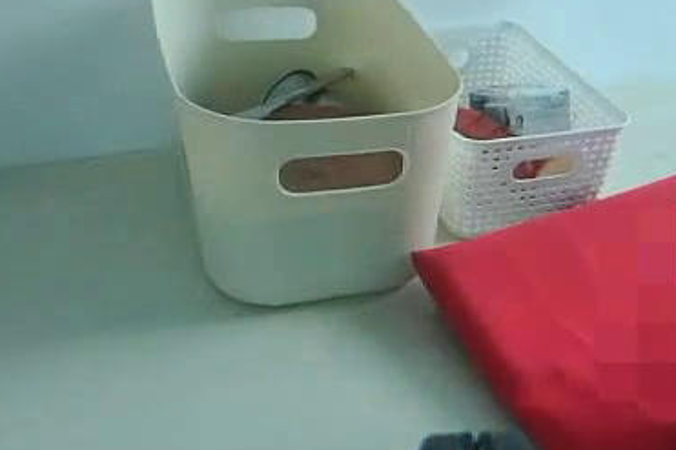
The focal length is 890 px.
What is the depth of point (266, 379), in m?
0.537
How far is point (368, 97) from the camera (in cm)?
72.8
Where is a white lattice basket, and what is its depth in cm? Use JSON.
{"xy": [532, 173], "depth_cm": 66.9}
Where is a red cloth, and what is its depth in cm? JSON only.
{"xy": [587, 321], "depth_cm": 60.0}
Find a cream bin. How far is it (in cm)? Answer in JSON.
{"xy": [297, 212], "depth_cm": 54.4}
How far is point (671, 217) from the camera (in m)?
0.711
